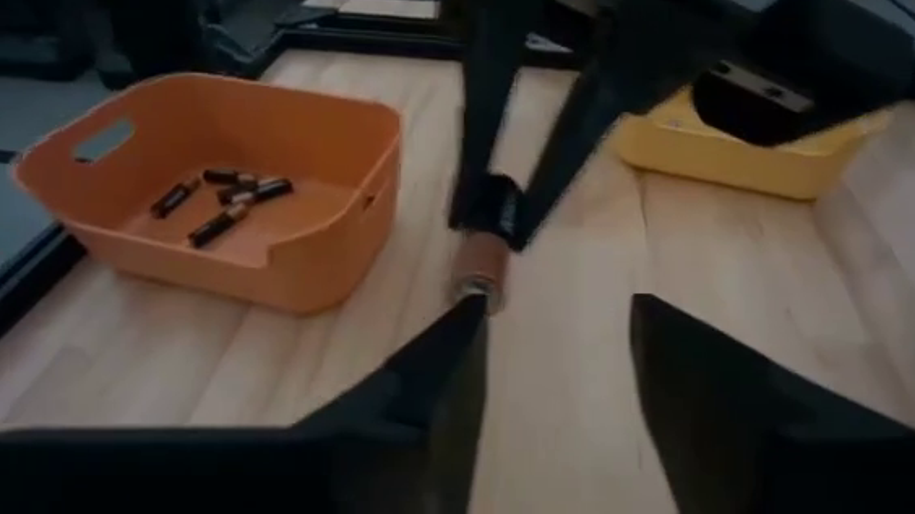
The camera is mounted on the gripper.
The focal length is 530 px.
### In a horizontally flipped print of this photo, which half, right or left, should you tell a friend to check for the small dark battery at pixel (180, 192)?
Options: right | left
right

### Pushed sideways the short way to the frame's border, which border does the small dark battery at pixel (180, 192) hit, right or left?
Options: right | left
left

